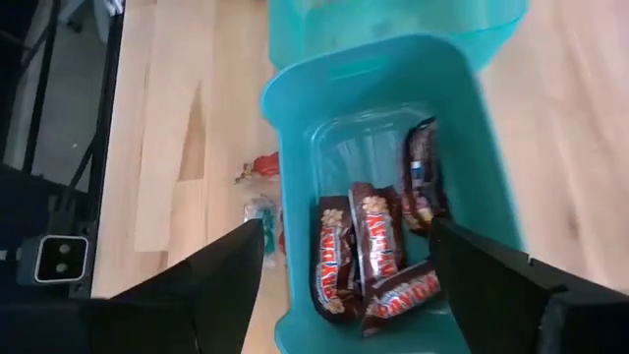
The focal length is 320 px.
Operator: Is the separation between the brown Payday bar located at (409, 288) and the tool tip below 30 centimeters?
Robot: Yes.
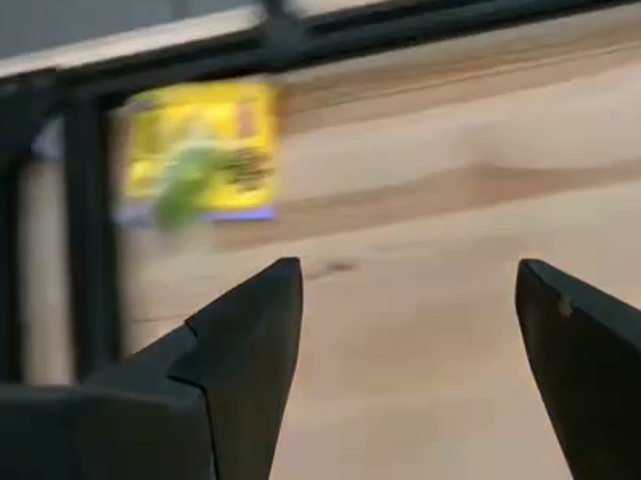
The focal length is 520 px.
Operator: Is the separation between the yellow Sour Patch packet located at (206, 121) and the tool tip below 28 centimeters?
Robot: Yes.
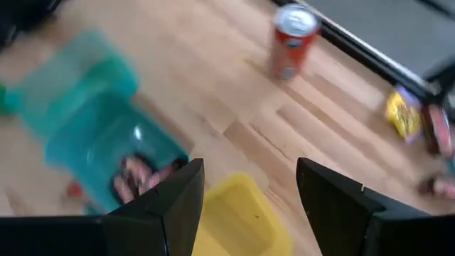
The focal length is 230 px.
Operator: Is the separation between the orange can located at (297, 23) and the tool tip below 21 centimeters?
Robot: No.
